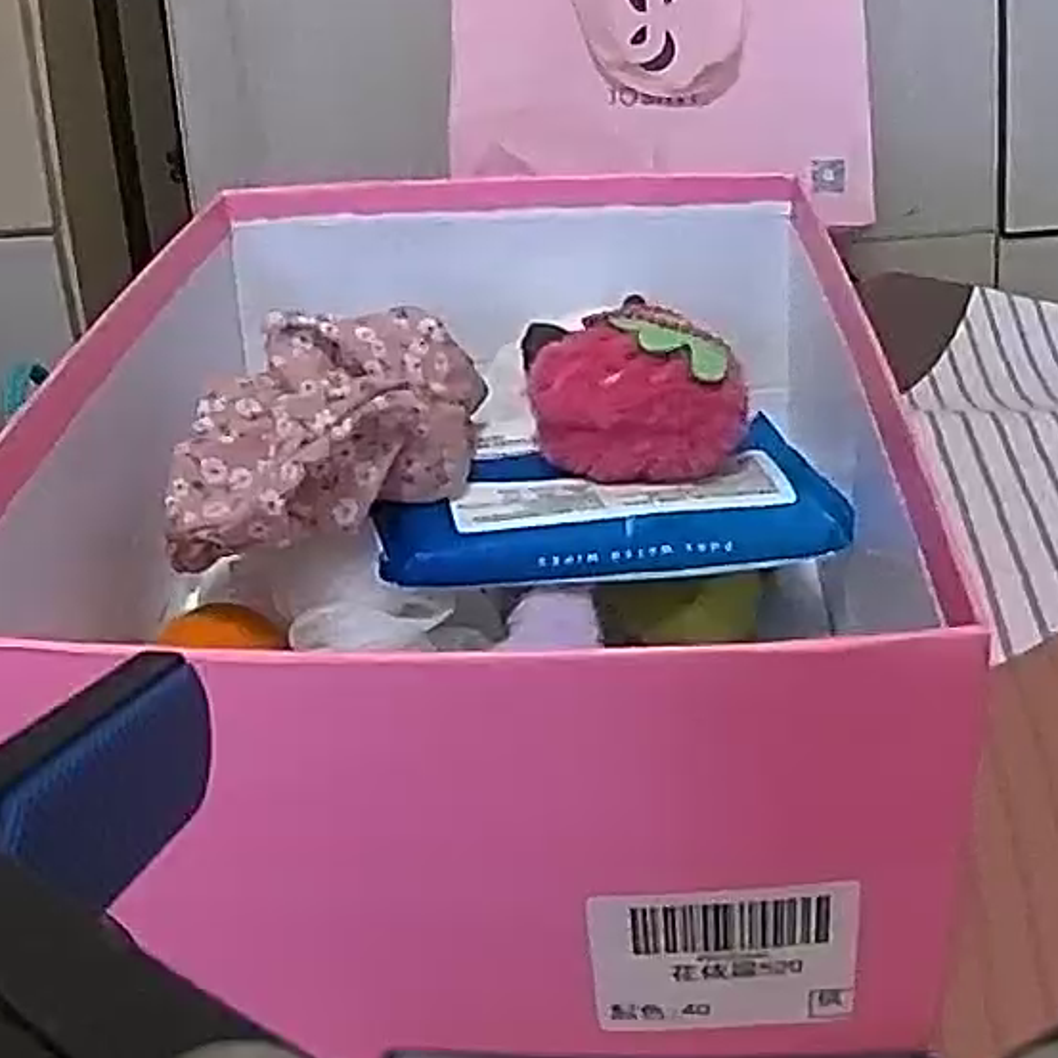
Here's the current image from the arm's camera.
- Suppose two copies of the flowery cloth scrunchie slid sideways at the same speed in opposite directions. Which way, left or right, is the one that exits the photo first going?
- left
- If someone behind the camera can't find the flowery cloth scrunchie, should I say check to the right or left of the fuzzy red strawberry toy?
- left
